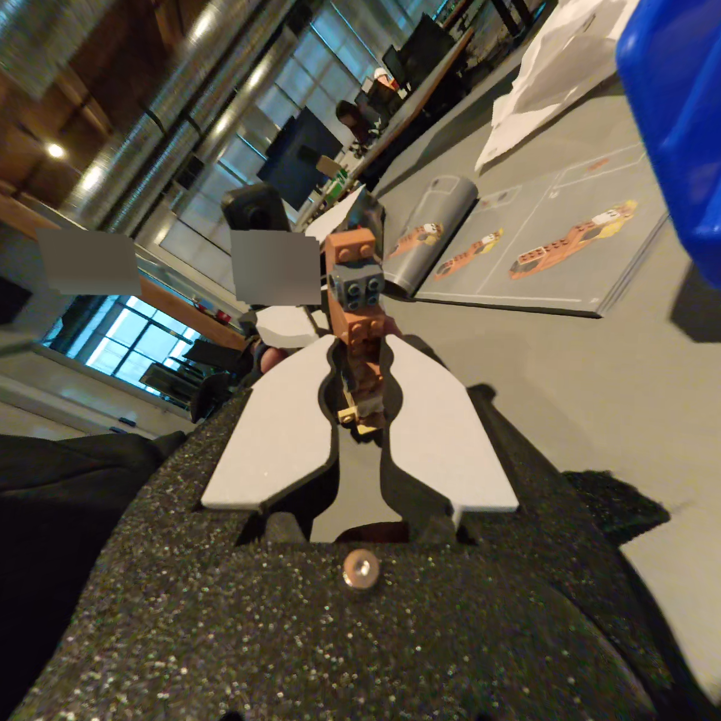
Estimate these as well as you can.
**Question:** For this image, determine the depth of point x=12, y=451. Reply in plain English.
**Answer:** The image puts point x=12, y=451 at a depth of 0.9 ft.

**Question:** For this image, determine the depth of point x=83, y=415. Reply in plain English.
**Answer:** The image puts point x=83, y=415 at a depth of 10.1 ft.

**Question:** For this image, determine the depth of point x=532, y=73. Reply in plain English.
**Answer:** The image puts point x=532, y=73 at a depth of 0.9 ft.

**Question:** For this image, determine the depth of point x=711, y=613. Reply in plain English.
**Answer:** The image puts point x=711, y=613 at a depth of 0.3 ft.

